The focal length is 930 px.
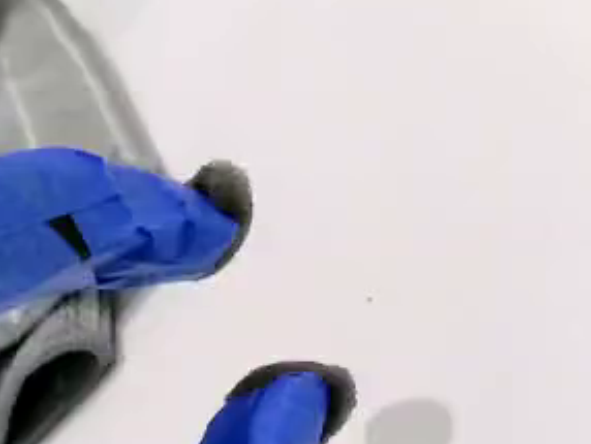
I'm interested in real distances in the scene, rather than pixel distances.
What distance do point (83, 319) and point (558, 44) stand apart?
14.1 centimetres

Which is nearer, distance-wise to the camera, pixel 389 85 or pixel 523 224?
pixel 523 224

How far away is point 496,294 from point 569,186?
2.4 centimetres

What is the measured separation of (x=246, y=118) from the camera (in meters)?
0.263

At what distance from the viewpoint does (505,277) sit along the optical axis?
0.169 metres

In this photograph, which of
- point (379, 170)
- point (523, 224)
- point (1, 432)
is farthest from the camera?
point (1, 432)

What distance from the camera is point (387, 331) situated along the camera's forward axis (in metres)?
0.185

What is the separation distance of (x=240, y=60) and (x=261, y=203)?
6.0 cm

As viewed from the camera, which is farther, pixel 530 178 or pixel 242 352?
pixel 242 352

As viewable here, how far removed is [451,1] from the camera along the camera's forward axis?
8.65 inches

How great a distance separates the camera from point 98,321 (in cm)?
25.5

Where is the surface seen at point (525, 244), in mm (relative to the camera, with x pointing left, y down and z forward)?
(-42, 4, 168)

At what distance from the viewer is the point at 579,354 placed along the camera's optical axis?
0.149m

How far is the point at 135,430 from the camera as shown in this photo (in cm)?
23.4

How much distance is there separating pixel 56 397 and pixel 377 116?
12.1 cm

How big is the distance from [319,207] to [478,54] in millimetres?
51

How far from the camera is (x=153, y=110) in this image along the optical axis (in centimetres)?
30.9

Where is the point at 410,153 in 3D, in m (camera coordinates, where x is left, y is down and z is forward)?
(-0.025, -0.015, 0.205)

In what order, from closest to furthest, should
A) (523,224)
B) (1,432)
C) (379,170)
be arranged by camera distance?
(523,224), (379,170), (1,432)

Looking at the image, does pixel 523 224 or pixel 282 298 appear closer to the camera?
pixel 523 224

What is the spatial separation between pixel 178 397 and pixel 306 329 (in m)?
0.043

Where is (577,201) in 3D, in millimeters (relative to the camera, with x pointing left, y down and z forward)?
(-51, -4, 164)

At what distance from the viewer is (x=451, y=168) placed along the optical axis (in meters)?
0.193
